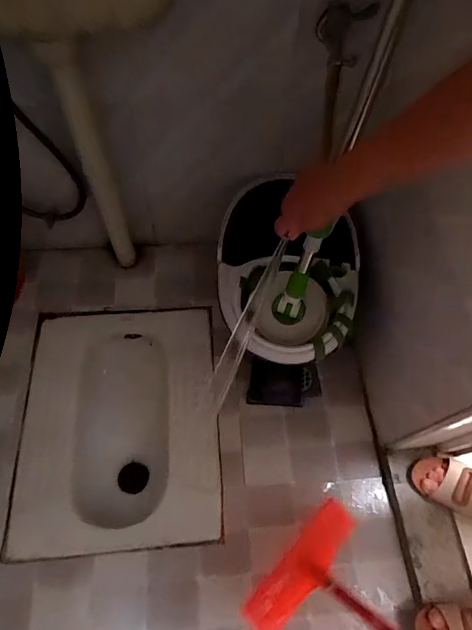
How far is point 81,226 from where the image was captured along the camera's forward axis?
971 millimetres

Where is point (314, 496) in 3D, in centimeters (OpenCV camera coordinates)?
(16.1, 37.2, 81.0)

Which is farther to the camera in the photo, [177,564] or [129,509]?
[129,509]

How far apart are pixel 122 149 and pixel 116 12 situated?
0.909 ft

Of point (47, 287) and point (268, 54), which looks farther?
point (47, 287)

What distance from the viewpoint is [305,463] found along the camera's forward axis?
0.838 meters

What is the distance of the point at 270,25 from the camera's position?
70.3cm

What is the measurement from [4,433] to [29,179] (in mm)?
538

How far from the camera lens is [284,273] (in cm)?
81.2

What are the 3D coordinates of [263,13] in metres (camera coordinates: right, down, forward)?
(0.047, -0.517, 0.682)

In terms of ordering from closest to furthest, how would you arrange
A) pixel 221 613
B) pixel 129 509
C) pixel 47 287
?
pixel 221 613 < pixel 129 509 < pixel 47 287

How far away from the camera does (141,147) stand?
0.944m

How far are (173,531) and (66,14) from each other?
3.307 feet

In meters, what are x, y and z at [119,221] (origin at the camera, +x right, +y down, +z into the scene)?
(-0.269, -0.215, 0.913)

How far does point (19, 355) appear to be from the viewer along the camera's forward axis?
929mm

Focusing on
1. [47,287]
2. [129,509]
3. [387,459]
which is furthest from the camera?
[47,287]

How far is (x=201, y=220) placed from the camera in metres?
1.067

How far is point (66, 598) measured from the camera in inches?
28.27

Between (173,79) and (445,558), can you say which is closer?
(445,558)

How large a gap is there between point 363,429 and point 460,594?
325 mm

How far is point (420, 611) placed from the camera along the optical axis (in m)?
0.693

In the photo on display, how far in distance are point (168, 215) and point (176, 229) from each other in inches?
1.75

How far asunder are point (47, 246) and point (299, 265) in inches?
25.43
